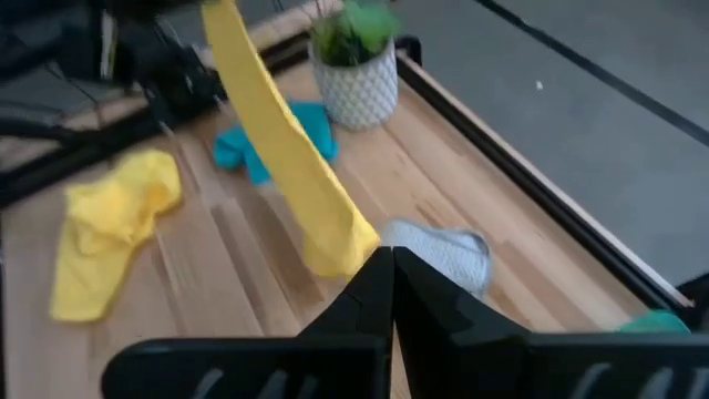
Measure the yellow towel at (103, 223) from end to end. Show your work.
Real size ~ 26.6 cm
Edge pixels: (51, 303), (151, 151)
Apparent size = sqrt((151 - 51)**2 + (303 - 151)**2) = 182 px
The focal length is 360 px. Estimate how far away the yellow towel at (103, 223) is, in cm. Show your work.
Distance from the camera = focal length * real size / apparent size = 360 * 26.6 / 182 = 52.6 cm
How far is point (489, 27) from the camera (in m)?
2.177
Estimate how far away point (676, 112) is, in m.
1.678
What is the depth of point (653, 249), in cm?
137.6
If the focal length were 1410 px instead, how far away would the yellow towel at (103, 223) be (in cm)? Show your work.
Distance from the camera = focal length * real size / apparent size = 1410 * 26.6 / 182 = 206.1 cm
